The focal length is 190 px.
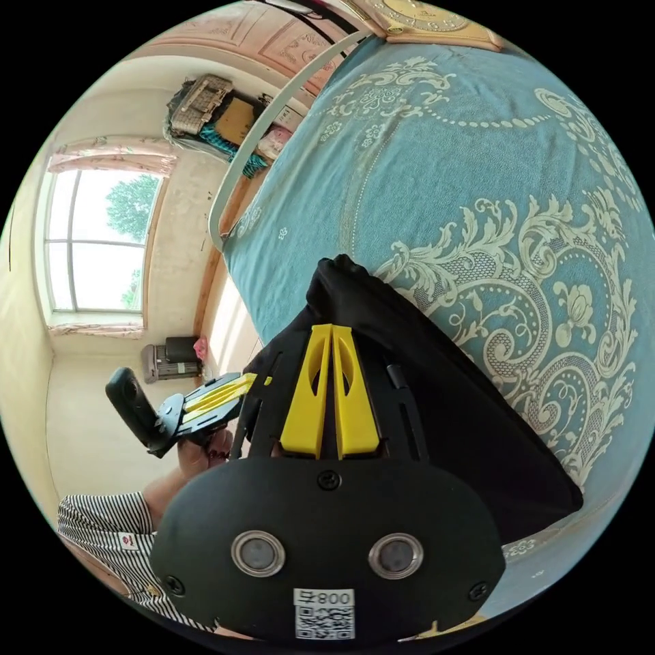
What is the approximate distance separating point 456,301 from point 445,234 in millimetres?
81

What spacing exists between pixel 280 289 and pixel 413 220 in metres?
0.267

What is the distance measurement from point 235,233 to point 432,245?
22.38 inches

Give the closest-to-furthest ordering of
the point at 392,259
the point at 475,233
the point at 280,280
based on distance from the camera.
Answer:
1. the point at 475,233
2. the point at 392,259
3. the point at 280,280

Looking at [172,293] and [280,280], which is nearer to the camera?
[280,280]

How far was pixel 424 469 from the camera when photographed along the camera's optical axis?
46 mm

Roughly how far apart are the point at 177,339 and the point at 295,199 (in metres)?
4.146

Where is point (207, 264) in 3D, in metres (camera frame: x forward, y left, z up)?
(2.731, 1.987, 1.143)

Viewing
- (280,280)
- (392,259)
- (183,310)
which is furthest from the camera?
(183,310)

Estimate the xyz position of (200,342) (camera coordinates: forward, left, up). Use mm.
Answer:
(3074, 2301, -189)

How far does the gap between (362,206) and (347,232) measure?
0.156 ft

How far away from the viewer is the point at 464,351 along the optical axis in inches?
6.61

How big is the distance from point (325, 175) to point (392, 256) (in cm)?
23.9

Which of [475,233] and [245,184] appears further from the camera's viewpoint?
[245,184]

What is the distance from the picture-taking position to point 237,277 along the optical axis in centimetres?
50.5

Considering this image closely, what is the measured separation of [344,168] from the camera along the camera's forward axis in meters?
0.270

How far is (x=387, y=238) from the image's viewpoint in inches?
8.94

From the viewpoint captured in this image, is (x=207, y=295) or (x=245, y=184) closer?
(x=245, y=184)

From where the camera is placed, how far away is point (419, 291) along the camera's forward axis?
20.2 centimetres

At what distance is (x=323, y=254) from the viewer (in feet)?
0.984

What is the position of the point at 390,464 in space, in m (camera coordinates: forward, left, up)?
(0.048, -0.020, -0.040)

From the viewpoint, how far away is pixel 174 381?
324.7cm

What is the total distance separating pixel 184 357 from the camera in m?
3.178
